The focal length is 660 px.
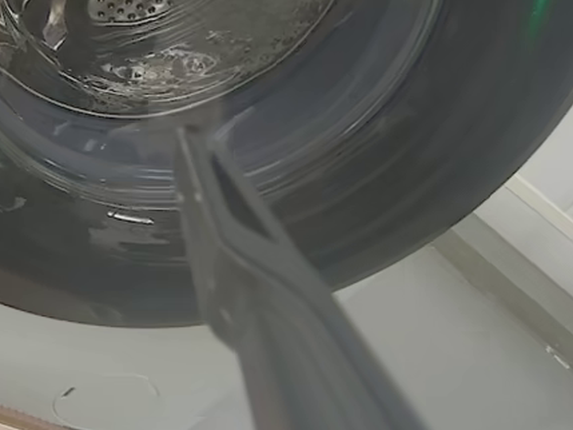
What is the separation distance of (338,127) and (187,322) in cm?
18.8

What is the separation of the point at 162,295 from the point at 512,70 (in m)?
0.28

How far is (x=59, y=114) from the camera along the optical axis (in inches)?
17.88

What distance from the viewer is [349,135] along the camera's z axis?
50.4 cm

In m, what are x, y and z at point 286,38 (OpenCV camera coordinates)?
(0.002, -0.127, 0.486)

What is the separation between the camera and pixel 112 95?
1.551 feet

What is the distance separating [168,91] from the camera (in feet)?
1.61

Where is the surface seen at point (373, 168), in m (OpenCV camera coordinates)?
(0.059, -0.035, 0.513)

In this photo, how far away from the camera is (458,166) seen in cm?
51.5

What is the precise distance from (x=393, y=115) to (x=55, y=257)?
0.26 metres

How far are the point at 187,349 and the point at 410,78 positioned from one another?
33.7 cm

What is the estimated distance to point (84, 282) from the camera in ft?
1.61

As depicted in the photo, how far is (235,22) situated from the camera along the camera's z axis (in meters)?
0.47

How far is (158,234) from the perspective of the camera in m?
0.50

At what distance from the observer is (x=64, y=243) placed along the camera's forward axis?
1.543 ft

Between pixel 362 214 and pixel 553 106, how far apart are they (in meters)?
0.14

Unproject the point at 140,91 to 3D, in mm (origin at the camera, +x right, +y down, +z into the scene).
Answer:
(-103, -90, 481)

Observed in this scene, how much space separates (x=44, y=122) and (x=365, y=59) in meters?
0.23
